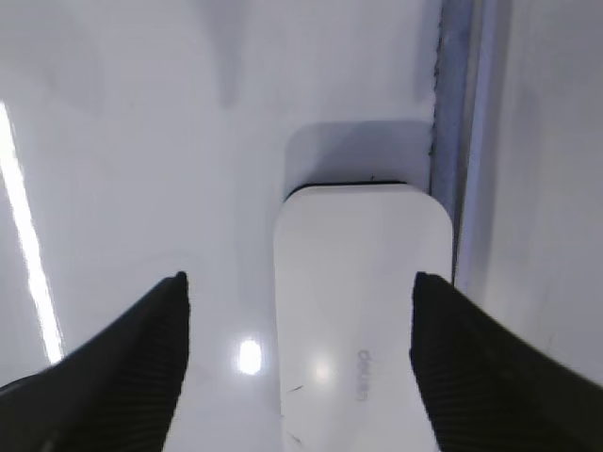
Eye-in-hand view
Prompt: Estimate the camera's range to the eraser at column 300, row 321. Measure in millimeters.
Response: Approximately 180 mm

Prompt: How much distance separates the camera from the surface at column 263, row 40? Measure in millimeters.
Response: Approximately 165 mm

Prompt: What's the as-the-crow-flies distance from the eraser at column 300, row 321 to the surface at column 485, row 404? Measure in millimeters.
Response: Approximately 105 mm

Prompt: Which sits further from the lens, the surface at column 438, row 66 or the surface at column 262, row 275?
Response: The surface at column 262, row 275

